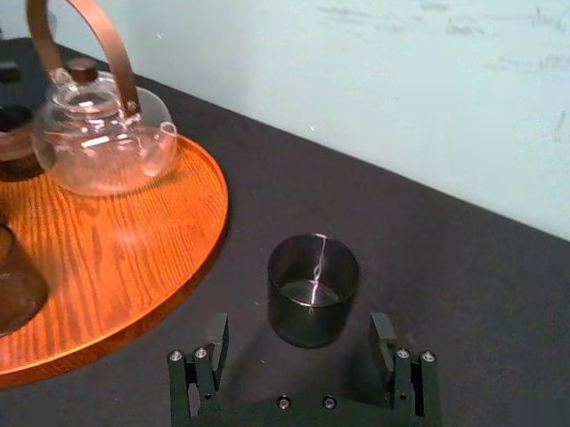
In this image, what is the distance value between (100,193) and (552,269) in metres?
0.447

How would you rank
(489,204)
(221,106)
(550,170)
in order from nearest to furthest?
(550,170) < (489,204) < (221,106)

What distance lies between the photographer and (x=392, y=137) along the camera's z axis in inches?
16.43

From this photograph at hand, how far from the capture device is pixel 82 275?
29.8cm

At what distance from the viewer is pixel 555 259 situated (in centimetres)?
33.7

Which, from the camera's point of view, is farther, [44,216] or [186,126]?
[186,126]

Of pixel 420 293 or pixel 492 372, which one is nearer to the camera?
pixel 492 372

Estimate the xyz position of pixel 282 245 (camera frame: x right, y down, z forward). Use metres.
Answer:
(-0.003, 0.020, 0.261)

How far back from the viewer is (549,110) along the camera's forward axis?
0.315m

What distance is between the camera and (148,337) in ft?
0.864

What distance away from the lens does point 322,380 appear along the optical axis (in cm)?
24.7

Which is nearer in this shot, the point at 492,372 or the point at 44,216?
the point at 492,372

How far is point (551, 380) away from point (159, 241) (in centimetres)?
33.5

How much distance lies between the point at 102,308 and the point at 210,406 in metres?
0.181

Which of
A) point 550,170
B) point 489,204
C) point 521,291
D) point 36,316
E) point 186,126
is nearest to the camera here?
point 36,316

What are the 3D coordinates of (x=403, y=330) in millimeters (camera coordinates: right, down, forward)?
(92, 89, 279)

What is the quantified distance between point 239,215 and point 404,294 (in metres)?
0.178

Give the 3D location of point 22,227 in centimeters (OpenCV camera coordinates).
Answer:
(-25.5, 0.8, 33.5)

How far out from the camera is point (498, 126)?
13.62 inches

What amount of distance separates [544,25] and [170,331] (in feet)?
1.273

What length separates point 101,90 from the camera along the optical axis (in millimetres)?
336

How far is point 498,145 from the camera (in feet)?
1.166

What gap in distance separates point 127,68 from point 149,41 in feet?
1.030
